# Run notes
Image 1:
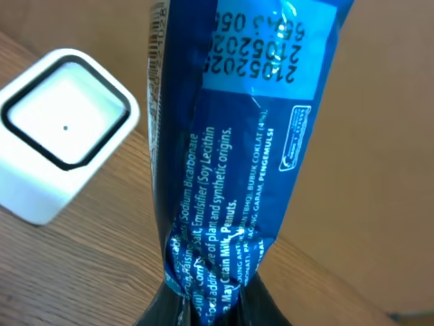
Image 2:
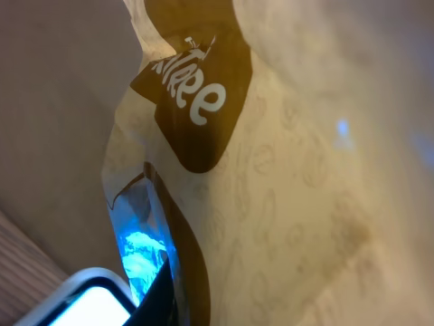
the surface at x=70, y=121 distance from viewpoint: 249 mm
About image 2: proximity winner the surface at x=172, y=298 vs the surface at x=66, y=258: the surface at x=172, y=298
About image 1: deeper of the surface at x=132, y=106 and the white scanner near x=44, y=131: the surface at x=132, y=106
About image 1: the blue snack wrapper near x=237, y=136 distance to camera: 62 mm
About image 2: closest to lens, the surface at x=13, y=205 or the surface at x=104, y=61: the surface at x=104, y=61
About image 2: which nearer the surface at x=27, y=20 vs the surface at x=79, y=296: the surface at x=79, y=296
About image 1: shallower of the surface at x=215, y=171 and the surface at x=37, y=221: the surface at x=215, y=171
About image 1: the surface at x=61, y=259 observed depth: 253 mm
